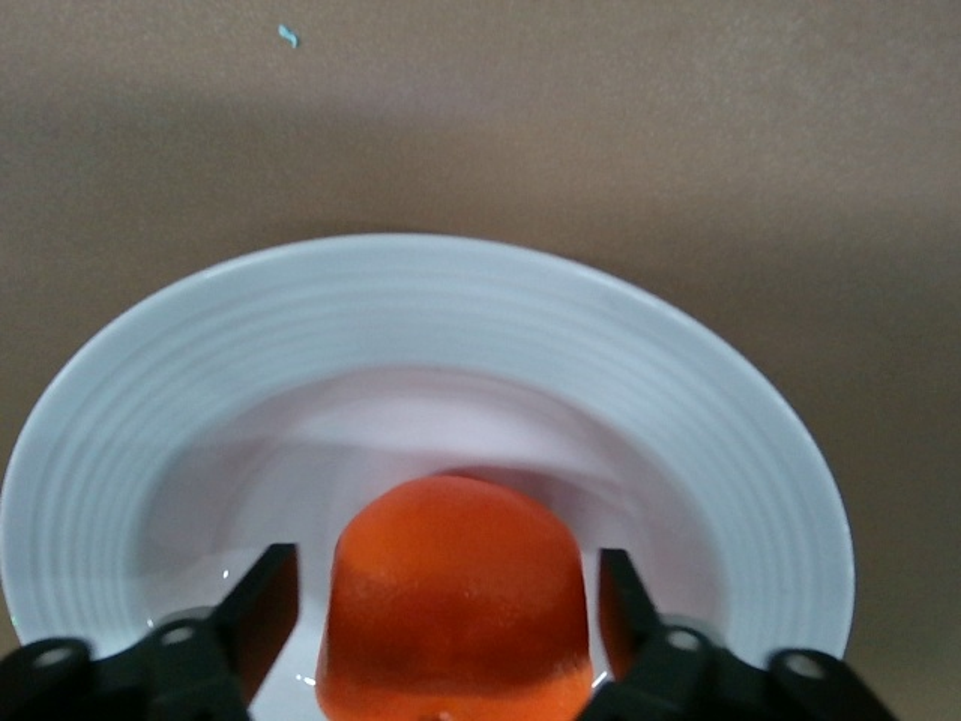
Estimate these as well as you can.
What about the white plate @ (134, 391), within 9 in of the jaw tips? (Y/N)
Y
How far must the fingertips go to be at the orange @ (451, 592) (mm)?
around 44 mm
